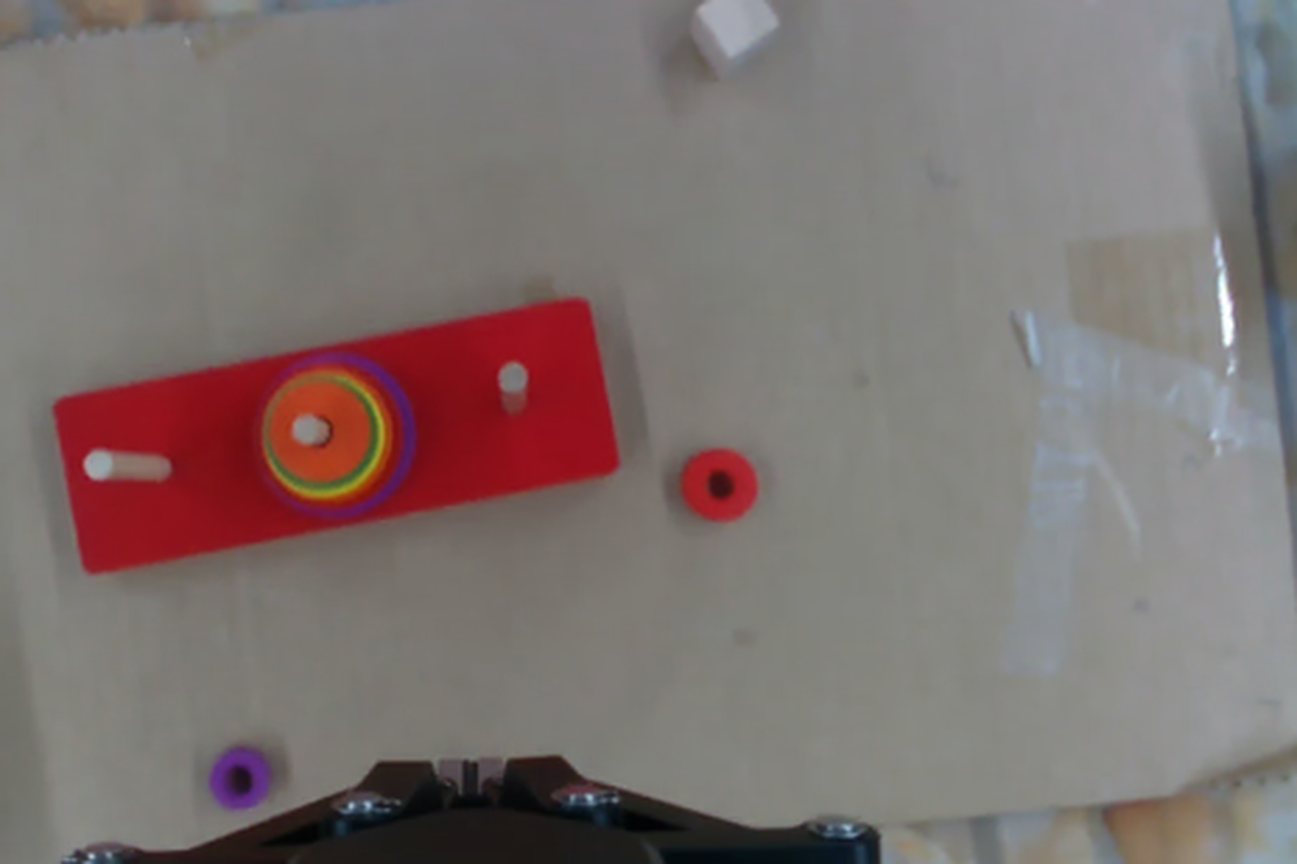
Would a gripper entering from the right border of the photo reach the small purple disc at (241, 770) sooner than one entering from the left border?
no
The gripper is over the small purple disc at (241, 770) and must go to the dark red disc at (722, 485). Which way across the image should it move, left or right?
right
